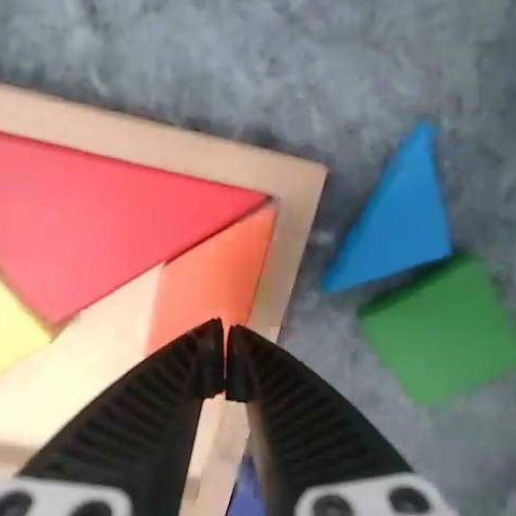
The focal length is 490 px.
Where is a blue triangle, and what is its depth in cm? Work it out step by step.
Position in the image: (398, 221)
Edges: (368, 203), (452, 251)
Apparent size = √((452 - 368)² + (251 - 203)²) = 97 px
Actual size ≈ 2.4 cm
Depth = focal length · actual size / apparent size = 490 · 2.4 / 97 = 12.1 cm
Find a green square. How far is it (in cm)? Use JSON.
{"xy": [443, 328], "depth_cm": 13.4}
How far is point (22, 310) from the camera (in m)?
0.129
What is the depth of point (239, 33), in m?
0.114
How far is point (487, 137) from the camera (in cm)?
12.1
